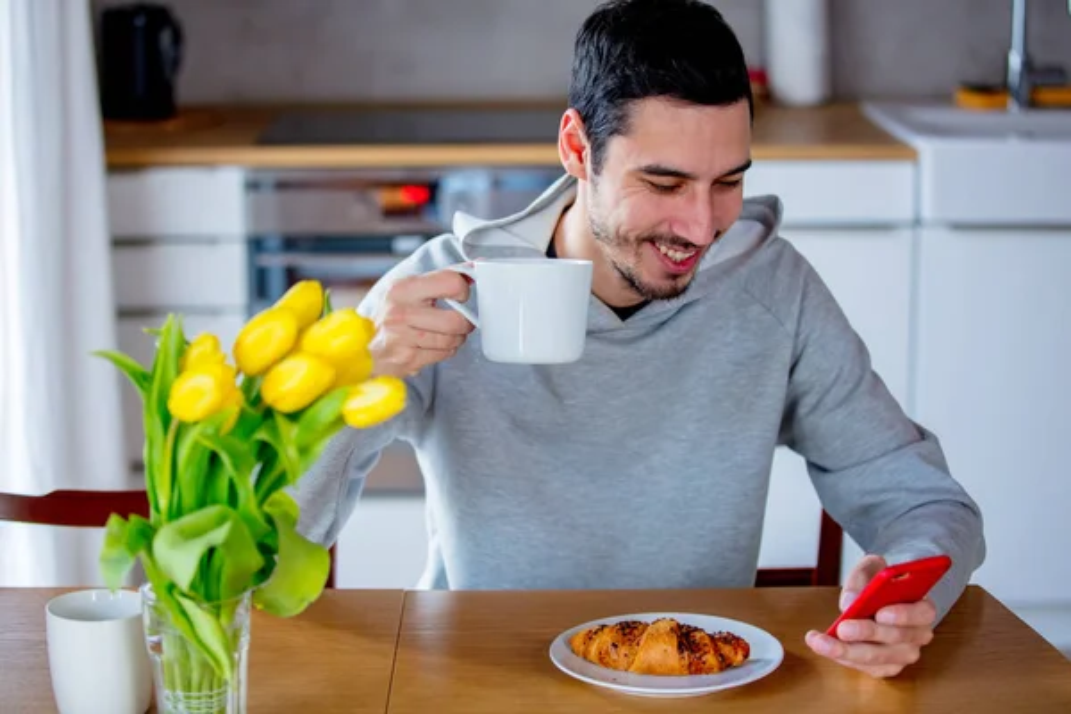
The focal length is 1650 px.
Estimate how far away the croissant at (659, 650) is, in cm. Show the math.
Endpoints: (569, 646), (750, 646)
Actual span: about 14.2 cm
Apparent span = 750 - 569 = 181 px
Depth = focal length * actual span / apparent span = 1650 * 14.2 / 181 = 129.4 cm
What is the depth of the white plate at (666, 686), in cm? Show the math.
Endpoints: (549, 653), (785, 653)
Actual span: about 18.3 cm
Apparent span = 785 - 549 = 236 px
Depth = focal length * actual span / apparent span = 1650 * 18.3 / 236 = 127.9 cm
